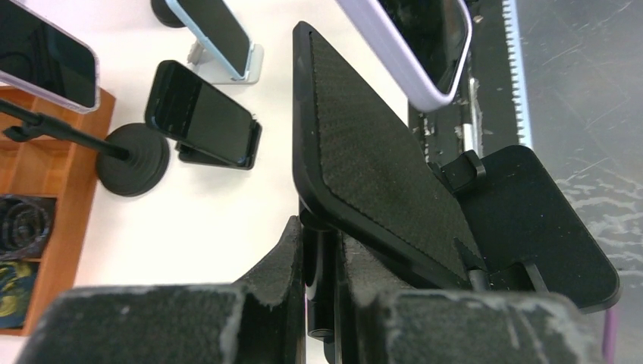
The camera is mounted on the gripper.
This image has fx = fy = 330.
(1) What's farther from the viewpoint: the surface at <197, 34> or the surface at <325, 253>?
Solution: surface at <197, 34>
(2) Calculate the distance from the surface at <466, 83> to the surface at <325, 253>. (in mm) A rough figure will do.
Solution: 409
(3) How far off is the surface at <526, 43> from whoever took this picture (mm)? A rough figure will do.
Solution: 433
(4) Which is farther out, the surface at <324, 17> or the surface at <502, 146>?
Solution: surface at <324, 17>
(5) At what distance from the camera does the surface at <466, 83> appear (mm)? A rough figure will do.
Solution: 432
